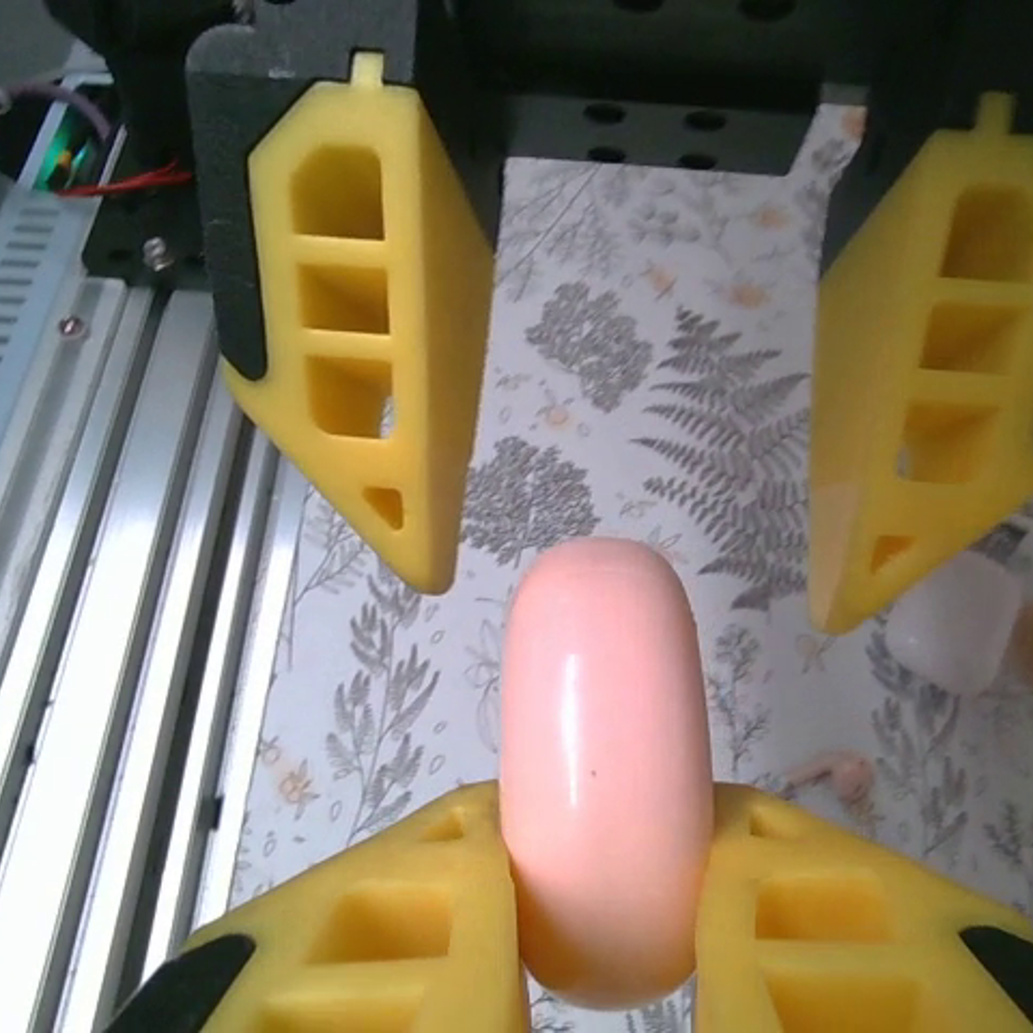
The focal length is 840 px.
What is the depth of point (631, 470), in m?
0.36
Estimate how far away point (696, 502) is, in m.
0.36
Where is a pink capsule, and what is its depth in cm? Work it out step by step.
Pixel: (603, 700)
Endpoints: (500, 773), (711, 773)
Span in pixels = 711 - 500 = 211 px
Real span ≈ 1.9 cm
Depth = focal length * real span / span in pixels = 840 * 1.9 / 211 = 7.6 cm
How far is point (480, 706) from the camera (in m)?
0.31
